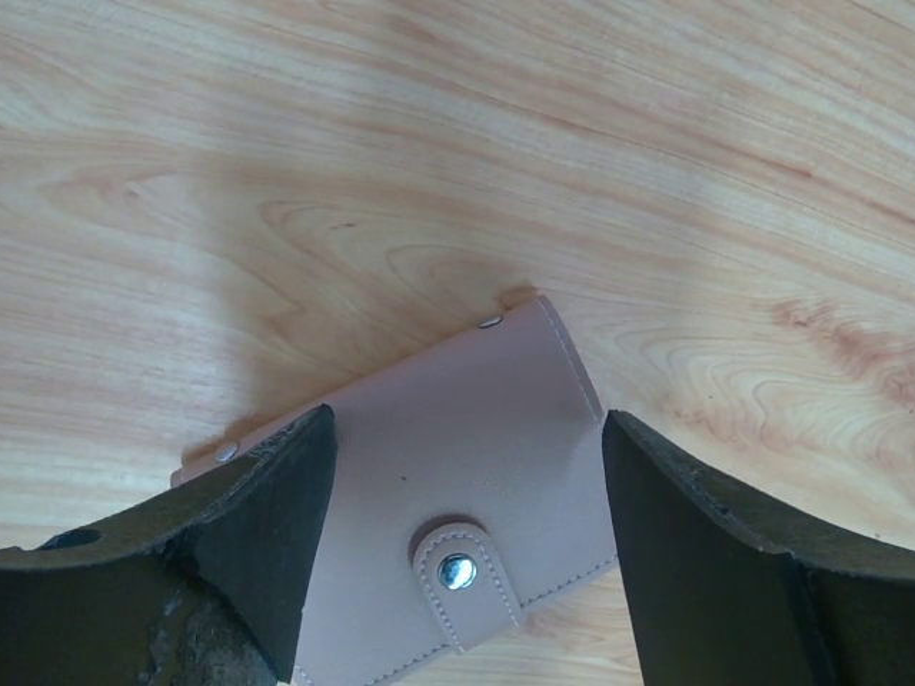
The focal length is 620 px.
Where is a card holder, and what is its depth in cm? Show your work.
Position in the image: (465, 535)
Edge pixels: (371, 376), (491, 636)
Span in the image = √((491 − 371)² + (636 − 376)²) = 286 px
True span ≈ 7.6 cm
Distance from the camera = focal length × true span ÷ span in the image = 620 × 7.6 ÷ 286 = 16.5 cm
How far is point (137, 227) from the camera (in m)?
0.139
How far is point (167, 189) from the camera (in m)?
0.138
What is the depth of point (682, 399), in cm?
17.9
